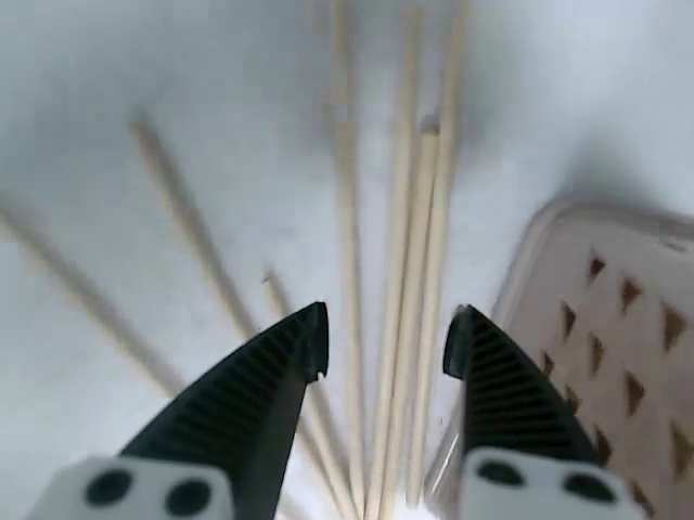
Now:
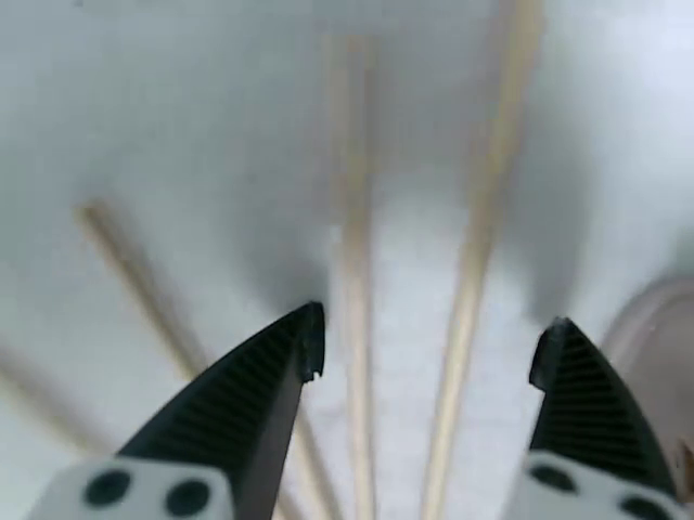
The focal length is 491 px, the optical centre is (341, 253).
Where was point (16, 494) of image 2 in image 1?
[48, 385]
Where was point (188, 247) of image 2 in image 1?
[201, 171]
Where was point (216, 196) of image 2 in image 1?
[225, 130]
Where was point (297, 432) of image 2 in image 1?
hidden
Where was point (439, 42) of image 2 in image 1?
[392, 17]
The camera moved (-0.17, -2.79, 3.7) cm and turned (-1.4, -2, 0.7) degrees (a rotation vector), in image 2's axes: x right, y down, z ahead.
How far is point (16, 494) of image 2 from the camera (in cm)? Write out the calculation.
Same point in image 1: (48, 385)
Lens distortion: small
Corrected for the turn = (48, 385) rotated by (1.4, 2, -0.7) degrees = (74, 373)
Shift in y = 373 - 494 = -121 px
Pixels from centre = 373 - 253 = 120 px
Depth = (focal length * move down - pixels from centre * move ahead) / shift = (491 * (-2.79) - 120 * 3.7) / (-121) = (-1369.89 - 444) / (-121) = -1813.89 / (-121) = 15.0 cm
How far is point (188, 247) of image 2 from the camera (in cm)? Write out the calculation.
Same point in image 1: (201, 171)
Lens distortion: small
Corrected for the turn = (201, 171) rotated by (1.4, 2, -0.7) degrees = (218, 161)
Shift in y = 161 - 247 = -86 px
Pixels from centre = 161 - 253 = -92 px
Depth = (focal length * move down - pixels from centre * move ahead) / shift = (491 * (-2.79) - (-92) * 3.7) / (-86) = (-1369.89 - (-340.4)) / (-86) = -1029.49 / (-86) = 12.0 cm
